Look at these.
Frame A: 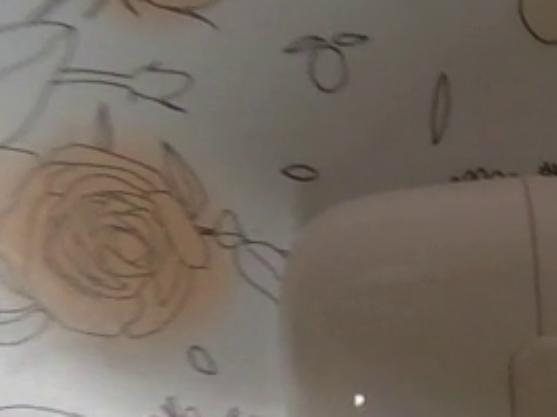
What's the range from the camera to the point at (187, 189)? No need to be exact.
11 centimeters
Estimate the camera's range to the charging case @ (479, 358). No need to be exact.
9 centimeters
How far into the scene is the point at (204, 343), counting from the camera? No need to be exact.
11 centimeters
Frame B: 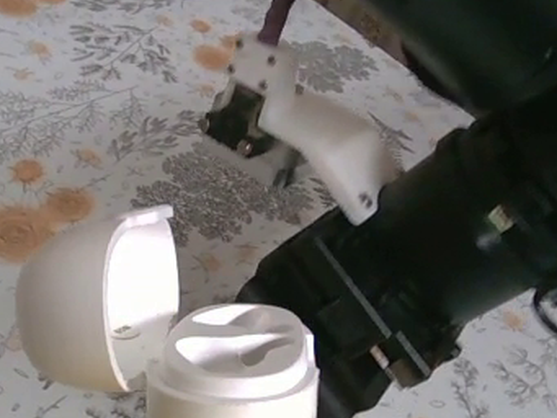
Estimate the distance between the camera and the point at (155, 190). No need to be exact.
44 centimeters
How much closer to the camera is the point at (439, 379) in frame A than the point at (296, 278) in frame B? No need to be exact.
13 centimeters
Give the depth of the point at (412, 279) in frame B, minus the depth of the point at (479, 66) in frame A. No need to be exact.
12 centimeters
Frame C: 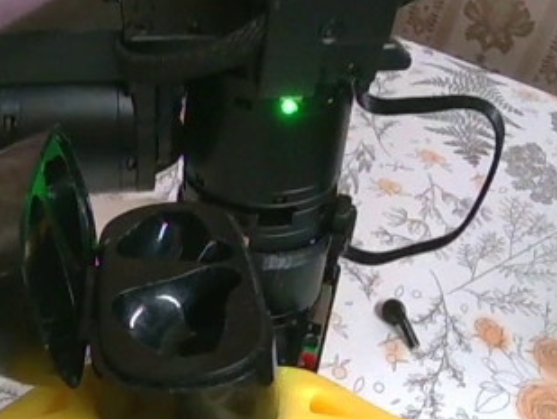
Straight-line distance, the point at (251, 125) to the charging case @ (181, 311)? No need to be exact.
13 centimeters
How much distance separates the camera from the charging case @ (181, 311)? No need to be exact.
9 centimeters
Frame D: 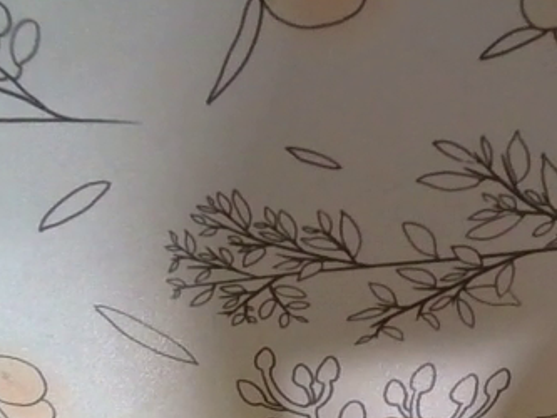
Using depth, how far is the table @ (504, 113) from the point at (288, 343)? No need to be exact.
4 centimeters
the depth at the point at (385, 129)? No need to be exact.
7 centimeters
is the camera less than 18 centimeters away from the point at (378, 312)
yep
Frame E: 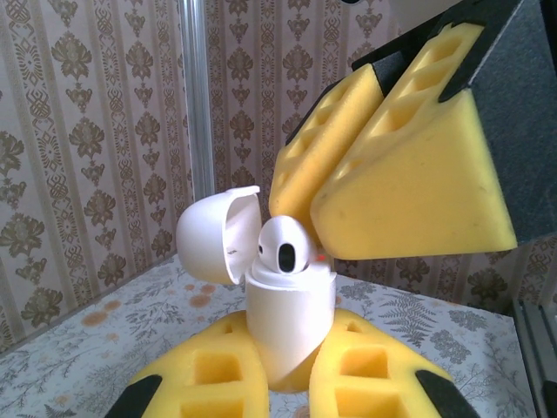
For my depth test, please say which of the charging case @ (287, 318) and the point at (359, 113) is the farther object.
the point at (359, 113)
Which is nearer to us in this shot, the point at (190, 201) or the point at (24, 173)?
the point at (24, 173)
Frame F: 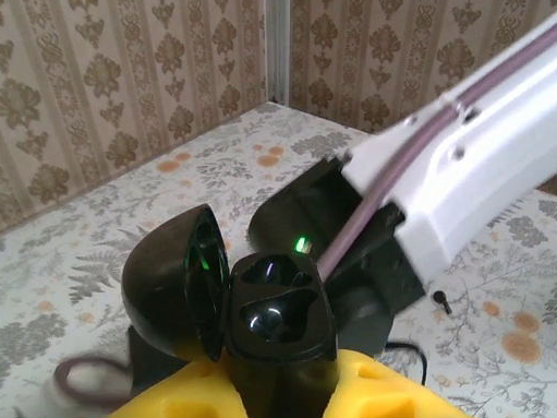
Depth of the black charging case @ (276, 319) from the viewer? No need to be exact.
8 centimeters
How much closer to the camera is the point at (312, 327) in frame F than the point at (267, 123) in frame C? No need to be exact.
14 centimeters
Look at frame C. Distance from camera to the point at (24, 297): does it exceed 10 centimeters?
nope
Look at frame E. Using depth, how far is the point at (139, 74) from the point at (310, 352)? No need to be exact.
75 centimeters
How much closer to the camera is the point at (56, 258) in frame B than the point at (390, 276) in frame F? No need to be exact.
12 centimeters
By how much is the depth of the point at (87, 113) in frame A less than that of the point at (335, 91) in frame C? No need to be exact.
11 centimeters
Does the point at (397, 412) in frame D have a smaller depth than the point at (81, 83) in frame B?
yep
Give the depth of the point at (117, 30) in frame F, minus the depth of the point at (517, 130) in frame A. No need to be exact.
59 centimeters
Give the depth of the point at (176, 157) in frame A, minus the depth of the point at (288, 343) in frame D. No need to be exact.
3 centimeters
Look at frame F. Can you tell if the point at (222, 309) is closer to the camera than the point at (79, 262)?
yep
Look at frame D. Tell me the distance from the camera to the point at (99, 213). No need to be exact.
8 centimeters
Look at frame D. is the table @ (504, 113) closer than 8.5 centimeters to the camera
yep
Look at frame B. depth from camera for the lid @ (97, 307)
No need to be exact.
7 centimeters
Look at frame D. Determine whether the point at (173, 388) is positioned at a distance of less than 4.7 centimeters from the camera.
nope
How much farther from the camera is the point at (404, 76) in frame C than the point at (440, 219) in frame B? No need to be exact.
45 centimeters
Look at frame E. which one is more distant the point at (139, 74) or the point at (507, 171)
the point at (139, 74)
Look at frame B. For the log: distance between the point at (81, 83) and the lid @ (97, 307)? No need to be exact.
46 centimeters
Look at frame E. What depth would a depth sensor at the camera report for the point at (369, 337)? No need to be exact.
7 centimeters
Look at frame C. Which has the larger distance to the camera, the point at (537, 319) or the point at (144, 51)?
the point at (537, 319)
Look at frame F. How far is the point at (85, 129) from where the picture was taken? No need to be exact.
71 centimeters
